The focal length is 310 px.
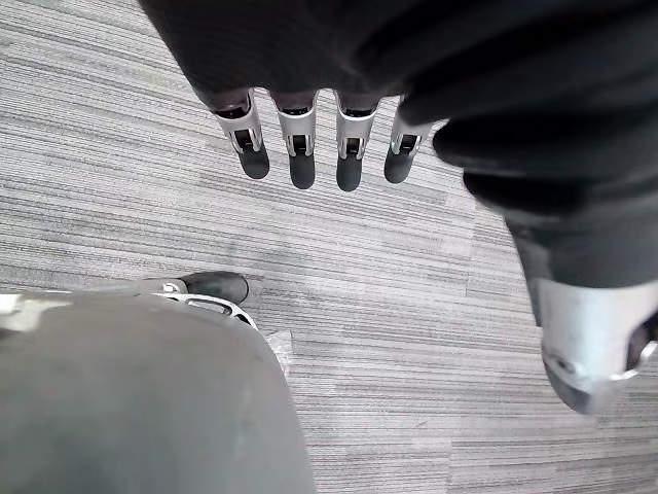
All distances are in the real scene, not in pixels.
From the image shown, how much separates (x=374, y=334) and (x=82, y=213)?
0.568 m

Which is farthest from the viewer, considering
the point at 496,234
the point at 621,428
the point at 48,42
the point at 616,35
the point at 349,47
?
the point at 621,428

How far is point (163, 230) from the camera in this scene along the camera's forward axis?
1.795 ft

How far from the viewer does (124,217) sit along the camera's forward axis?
20.94 inches

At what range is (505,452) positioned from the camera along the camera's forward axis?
737 mm

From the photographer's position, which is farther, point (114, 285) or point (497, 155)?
point (114, 285)

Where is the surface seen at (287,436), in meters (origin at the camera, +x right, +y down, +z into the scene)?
(-0.025, 0.088, 0.153)

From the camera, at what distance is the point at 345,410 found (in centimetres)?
63.1

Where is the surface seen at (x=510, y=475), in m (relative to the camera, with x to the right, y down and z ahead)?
(0.409, 0.521, 0.740)

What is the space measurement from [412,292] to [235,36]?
0.655 m

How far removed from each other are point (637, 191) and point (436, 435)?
30.12 inches

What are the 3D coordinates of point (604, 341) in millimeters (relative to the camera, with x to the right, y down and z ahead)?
(72, 23, 84)

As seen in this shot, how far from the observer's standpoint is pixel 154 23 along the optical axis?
0.220 ft

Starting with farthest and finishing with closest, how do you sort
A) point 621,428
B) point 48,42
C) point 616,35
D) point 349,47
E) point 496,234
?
1. point 621,428
2. point 496,234
3. point 48,42
4. point 349,47
5. point 616,35

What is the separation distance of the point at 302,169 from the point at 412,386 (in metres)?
0.631

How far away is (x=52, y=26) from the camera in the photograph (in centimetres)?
50.5

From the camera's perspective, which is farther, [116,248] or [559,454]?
[559,454]

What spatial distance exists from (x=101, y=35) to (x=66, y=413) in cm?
68.6

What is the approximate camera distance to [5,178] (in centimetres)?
48.6

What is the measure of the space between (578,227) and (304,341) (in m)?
0.587

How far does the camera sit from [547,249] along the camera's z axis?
0.247 feet

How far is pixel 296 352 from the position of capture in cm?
61.0

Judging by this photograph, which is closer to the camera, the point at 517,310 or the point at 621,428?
the point at 517,310
